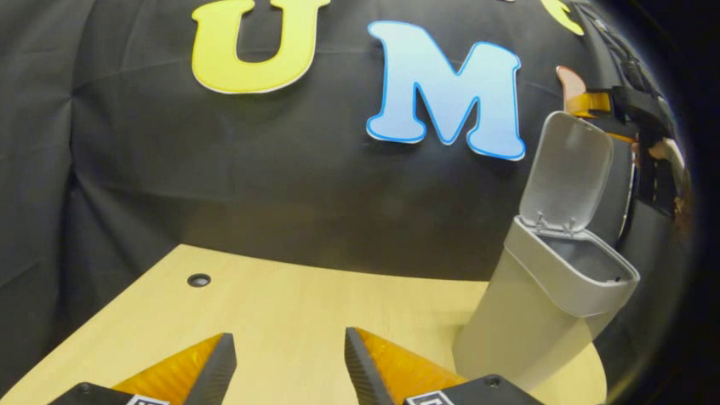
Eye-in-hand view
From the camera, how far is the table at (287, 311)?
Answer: Approximately 19.6 inches.
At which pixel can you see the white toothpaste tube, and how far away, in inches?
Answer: No white toothpaste tube visible.
